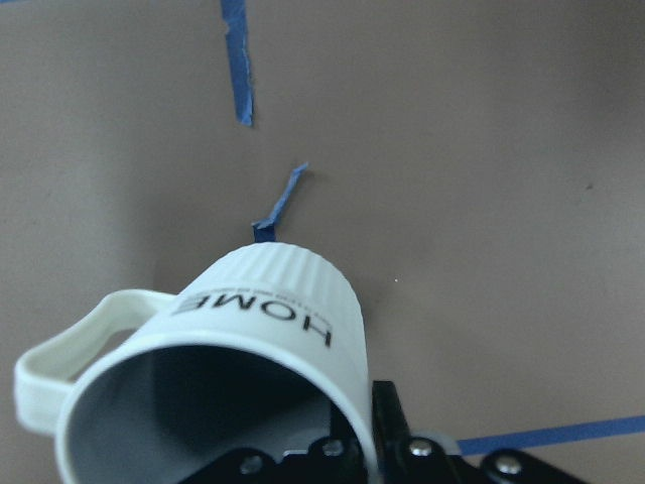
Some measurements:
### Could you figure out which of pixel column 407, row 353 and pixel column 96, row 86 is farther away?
pixel column 407, row 353

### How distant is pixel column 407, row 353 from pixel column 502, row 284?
approximately 5.7cm

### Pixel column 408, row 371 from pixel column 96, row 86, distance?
approximately 19.4cm

